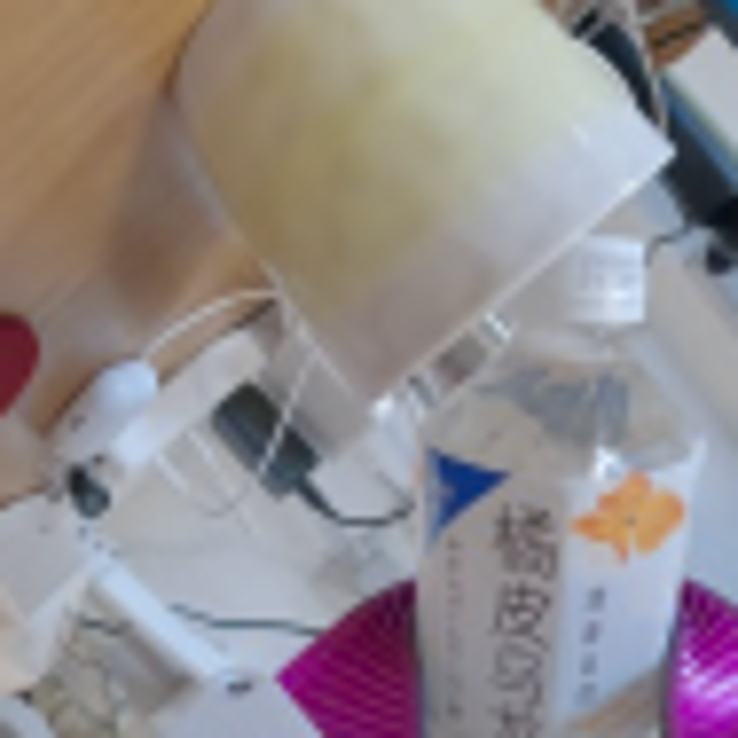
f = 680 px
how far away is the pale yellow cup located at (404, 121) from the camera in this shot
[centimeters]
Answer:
Its depth is about 11.0 centimeters.
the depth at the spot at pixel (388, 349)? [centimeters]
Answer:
Looks like 12.1 centimeters.
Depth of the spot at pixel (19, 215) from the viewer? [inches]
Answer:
About 5.5 inches from the camera.
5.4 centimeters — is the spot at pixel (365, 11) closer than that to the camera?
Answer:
no
